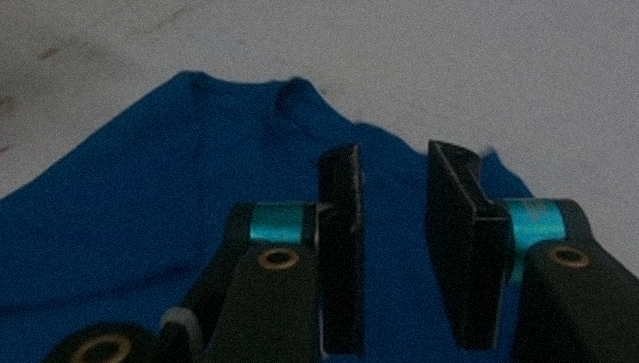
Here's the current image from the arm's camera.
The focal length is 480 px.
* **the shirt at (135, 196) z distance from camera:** 0.252m.
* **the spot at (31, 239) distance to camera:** 0.242m.
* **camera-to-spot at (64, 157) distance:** 0.274m.
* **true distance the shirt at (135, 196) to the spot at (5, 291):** 0.070m.
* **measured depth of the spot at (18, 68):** 0.381m.
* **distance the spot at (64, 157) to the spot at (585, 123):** 0.284m.
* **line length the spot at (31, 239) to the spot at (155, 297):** 0.080m.
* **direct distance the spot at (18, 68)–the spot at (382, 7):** 0.284m.
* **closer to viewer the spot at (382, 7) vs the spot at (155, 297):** The spot at (155, 297).
